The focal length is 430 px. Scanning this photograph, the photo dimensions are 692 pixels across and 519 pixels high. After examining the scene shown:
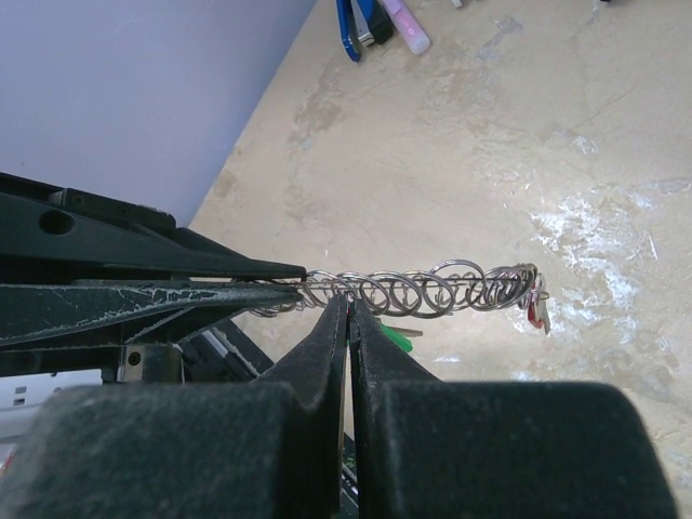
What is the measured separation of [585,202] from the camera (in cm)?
35.9

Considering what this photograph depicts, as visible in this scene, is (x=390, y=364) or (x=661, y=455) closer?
(x=390, y=364)

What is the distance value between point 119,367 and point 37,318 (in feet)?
0.207

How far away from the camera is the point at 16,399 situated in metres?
0.367

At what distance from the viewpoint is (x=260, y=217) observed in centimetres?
59.2

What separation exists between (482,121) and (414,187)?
0.097 meters

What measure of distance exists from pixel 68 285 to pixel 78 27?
535 millimetres

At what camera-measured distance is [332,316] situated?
12.4 cm

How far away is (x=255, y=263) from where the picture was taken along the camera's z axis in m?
0.150

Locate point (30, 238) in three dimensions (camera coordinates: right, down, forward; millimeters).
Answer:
(-100, -8, 130)

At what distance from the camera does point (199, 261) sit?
0.475ft

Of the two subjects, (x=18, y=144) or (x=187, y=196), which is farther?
(x=187, y=196)

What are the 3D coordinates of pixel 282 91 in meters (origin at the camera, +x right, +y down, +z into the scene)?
(-0.109, -0.268, 0.652)

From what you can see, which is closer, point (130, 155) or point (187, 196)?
point (130, 155)

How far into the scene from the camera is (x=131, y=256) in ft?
0.457

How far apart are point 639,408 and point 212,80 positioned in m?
0.656

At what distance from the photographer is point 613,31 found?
389 millimetres

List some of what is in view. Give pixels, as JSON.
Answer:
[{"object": "keyring", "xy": [453, 291]}, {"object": "green key", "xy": [396, 338]}, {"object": "red key", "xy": [537, 310]}]
